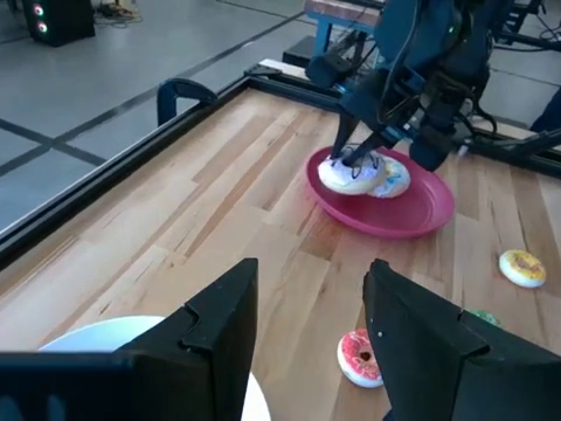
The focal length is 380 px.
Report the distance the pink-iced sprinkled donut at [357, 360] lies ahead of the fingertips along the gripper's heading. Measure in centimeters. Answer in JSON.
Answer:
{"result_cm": 16.0}
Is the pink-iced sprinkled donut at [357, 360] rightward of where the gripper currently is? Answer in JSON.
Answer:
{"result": true}
